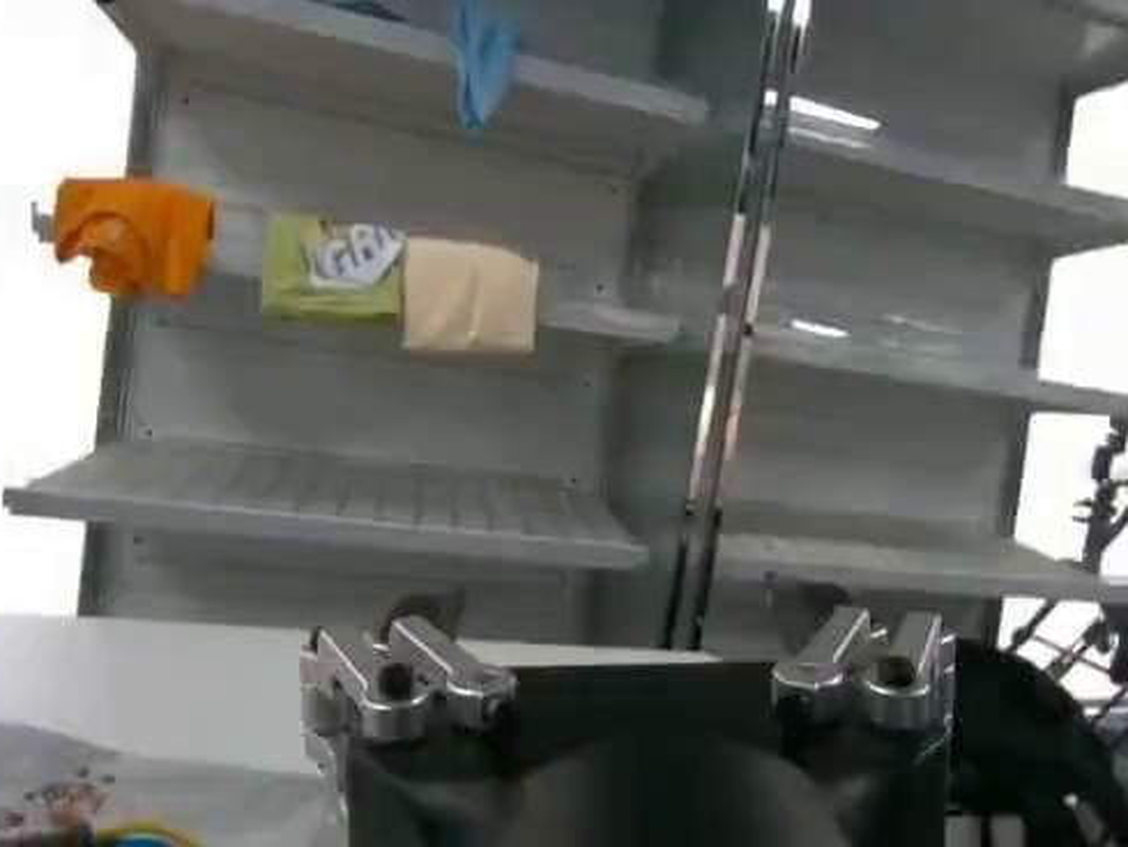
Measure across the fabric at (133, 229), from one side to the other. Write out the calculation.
True size: about 14.8 cm
Opposite edges: (131, 293), (135, 181)
Size in pixels = sqrt((135 - 131)^2 + (293 - 181)^2) = 112 px
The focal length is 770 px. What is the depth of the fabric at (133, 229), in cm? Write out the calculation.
Distance from the camera = focal length * true size / size in pixels = 770 * 14.8 / 112 = 101.8 cm
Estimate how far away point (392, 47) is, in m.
1.074
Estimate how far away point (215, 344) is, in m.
1.392
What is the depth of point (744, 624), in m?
1.665
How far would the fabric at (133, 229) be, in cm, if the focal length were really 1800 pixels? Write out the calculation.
Distance from the camera = focal length * true size / size in pixels = 1800 * 14.8 / 112 = 237.9 cm
